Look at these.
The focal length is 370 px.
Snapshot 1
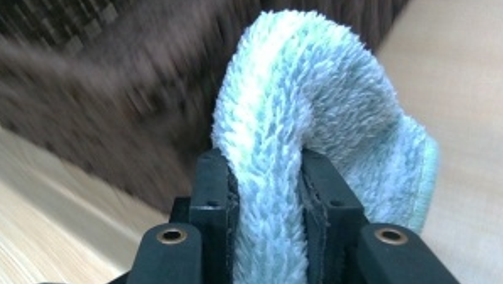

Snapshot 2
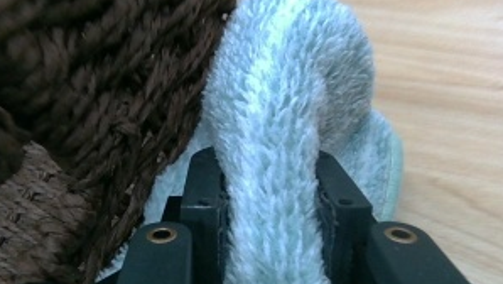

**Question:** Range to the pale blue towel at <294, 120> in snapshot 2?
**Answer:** 8.1cm.

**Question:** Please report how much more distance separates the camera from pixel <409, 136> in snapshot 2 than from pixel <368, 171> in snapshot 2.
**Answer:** 3.8cm.

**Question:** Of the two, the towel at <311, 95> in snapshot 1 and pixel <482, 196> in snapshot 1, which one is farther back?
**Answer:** Pixel <482, 196> in snapshot 1.

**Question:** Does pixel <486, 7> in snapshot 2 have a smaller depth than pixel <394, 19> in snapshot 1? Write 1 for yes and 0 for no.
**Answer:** 1

